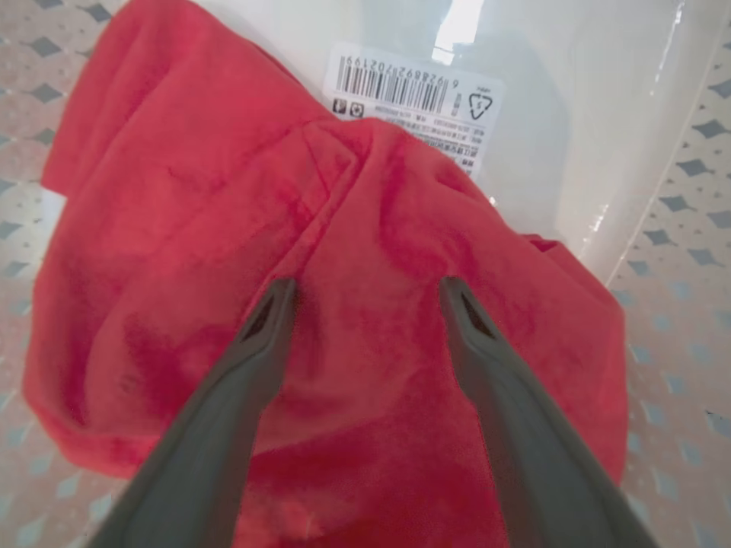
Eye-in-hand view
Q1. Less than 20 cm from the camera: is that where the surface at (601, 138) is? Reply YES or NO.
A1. YES.

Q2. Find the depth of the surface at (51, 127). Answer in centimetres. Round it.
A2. About 11 cm.

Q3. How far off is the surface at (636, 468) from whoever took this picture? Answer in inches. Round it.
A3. About 4 in.

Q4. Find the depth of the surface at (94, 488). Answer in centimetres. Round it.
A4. About 13 cm.

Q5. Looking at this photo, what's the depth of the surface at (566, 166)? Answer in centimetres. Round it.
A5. About 13 cm.

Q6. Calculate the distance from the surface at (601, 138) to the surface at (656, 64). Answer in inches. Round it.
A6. About 1 in.

